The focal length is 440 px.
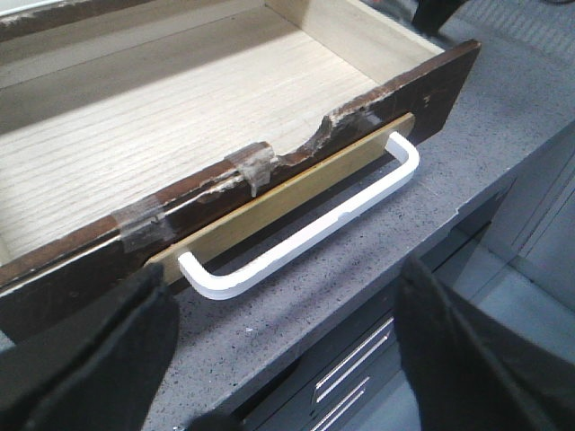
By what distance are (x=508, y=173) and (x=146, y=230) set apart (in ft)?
1.360

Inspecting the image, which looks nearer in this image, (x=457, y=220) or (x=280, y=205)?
(x=280, y=205)

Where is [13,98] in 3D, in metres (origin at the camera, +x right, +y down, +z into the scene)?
(-0.209, -0.074, 0.338)

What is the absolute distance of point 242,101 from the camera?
35.2 centimetres

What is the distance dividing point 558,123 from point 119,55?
0.486 meters

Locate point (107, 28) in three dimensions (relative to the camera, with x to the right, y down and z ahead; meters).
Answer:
(-0.150, -0.139, 0.368)

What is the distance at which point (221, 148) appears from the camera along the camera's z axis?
31.4 cm

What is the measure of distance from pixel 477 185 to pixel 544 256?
0.806 metres

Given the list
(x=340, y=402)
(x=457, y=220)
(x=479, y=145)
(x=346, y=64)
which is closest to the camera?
(x=346, y=64)

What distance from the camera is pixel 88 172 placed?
296 millimetres

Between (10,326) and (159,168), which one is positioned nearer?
(10,326)

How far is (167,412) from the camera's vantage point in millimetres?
314

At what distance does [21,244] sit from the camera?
25.9 centimetres

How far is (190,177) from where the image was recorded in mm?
207

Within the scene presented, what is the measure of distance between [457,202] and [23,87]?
399 mm

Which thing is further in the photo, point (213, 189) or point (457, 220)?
point (457, 220)

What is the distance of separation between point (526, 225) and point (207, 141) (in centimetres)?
98.4

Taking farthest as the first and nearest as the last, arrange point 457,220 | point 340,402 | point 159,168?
point 340,402 → point 457,220 → point 159,168

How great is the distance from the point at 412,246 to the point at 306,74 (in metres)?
0.185

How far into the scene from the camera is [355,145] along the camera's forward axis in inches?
10.40

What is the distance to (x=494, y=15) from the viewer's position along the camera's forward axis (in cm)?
68.9

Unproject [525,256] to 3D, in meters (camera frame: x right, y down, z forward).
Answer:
(0.615, 0.158, 1.154)

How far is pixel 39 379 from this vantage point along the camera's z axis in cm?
6.4
